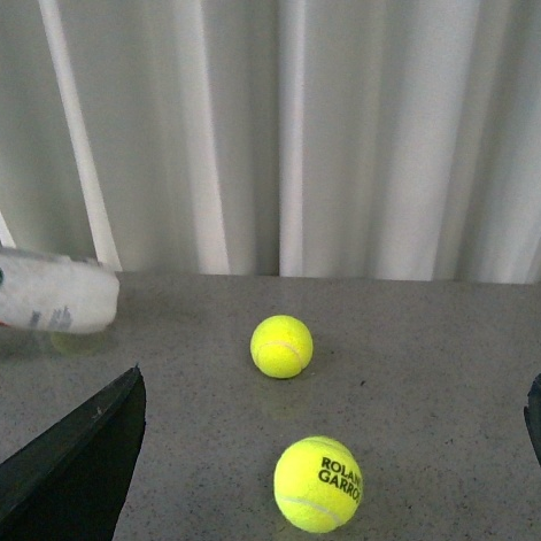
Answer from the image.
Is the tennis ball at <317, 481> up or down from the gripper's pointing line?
down
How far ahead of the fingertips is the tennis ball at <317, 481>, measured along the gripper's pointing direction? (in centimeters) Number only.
13.5
